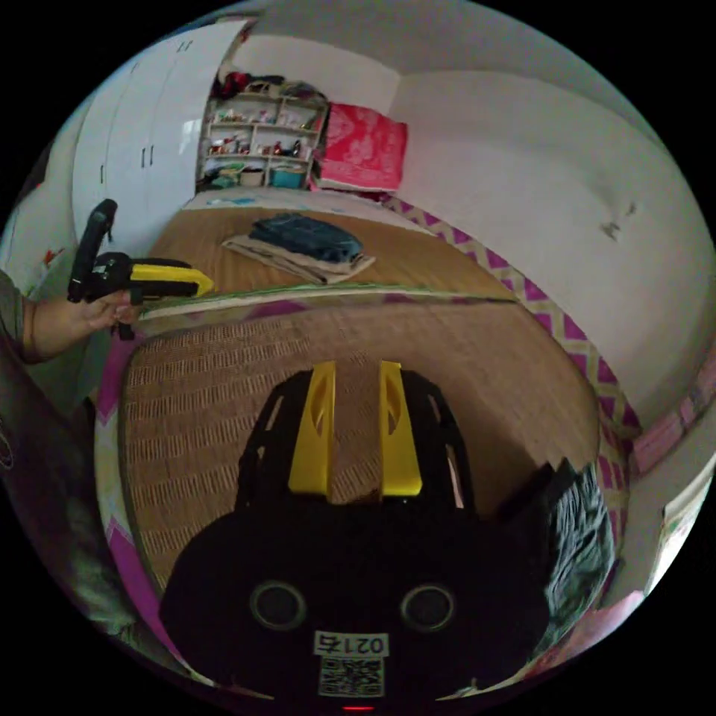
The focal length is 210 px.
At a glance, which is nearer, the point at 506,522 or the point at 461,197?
the point at 506,522

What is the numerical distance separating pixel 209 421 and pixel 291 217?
29.97 inches

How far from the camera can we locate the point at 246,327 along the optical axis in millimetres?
416

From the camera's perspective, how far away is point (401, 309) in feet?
2.10

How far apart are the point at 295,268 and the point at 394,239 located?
898 mm

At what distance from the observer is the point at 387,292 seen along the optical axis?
0.68 metres

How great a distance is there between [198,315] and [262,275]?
221mm

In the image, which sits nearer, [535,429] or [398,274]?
[535,429]

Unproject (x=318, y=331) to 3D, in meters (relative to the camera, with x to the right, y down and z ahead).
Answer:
(-0.097, -0.072, 0.472)

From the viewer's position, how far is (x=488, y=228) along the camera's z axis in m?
1.44

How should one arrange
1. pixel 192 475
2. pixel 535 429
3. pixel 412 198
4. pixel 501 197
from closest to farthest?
1. pixel 192 475
2. pixel 535 429
3. pixel 501 197
4. pixel 412 198

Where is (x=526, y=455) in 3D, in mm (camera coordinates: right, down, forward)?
(432, 239, 419)

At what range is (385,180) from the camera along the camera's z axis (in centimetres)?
193.0

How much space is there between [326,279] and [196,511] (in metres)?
0.59

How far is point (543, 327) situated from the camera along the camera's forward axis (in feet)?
3.97

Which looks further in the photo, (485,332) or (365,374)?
(485,332)

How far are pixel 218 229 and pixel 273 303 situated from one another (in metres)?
0.65

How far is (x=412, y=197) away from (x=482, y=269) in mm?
1255

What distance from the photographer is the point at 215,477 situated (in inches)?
9.09

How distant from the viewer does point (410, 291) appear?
2.423 ft

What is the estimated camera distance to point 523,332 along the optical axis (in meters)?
0.94

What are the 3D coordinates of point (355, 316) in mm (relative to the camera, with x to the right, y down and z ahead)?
(-16, -122, 545)

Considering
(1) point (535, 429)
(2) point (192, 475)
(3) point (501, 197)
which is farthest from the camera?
(3) point (501, 197)
